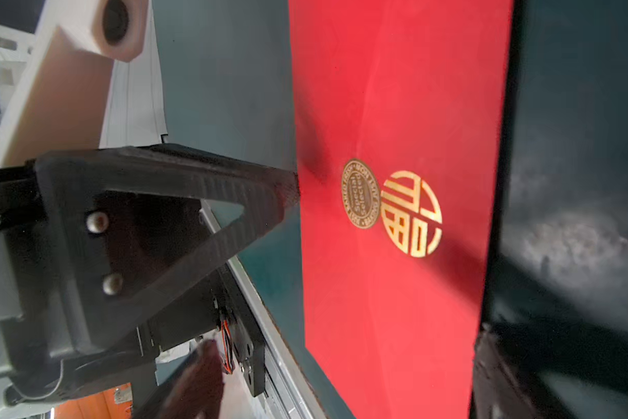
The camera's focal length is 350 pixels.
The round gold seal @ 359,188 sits 56 mm from the gripper's fingertips.
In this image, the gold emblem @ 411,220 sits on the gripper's right.
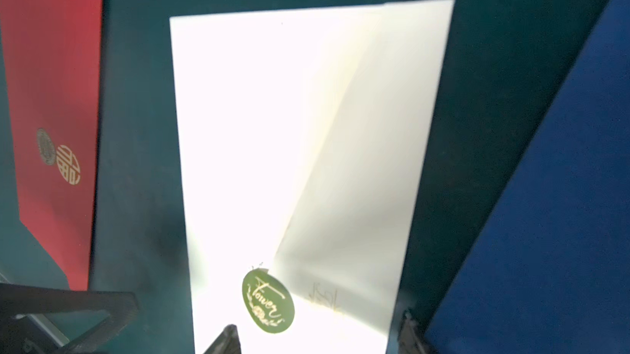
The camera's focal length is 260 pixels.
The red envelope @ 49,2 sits 221 mm from the gripper's fingertips.
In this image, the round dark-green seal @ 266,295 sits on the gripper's left.
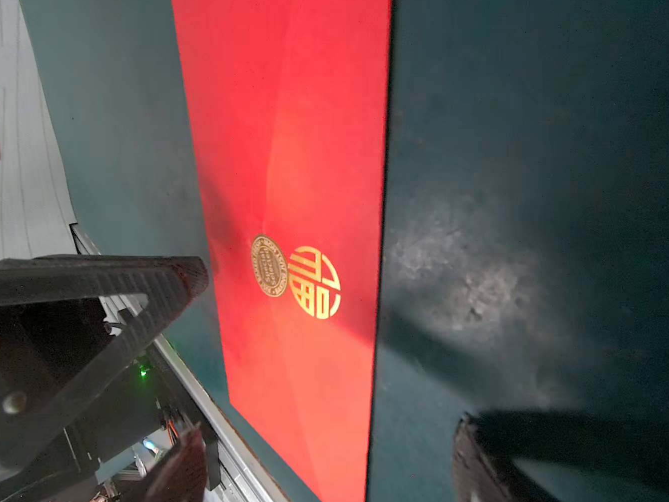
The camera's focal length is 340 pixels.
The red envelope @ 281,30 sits 115 mm from the gripper's fingertips.
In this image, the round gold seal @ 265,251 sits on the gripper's left.
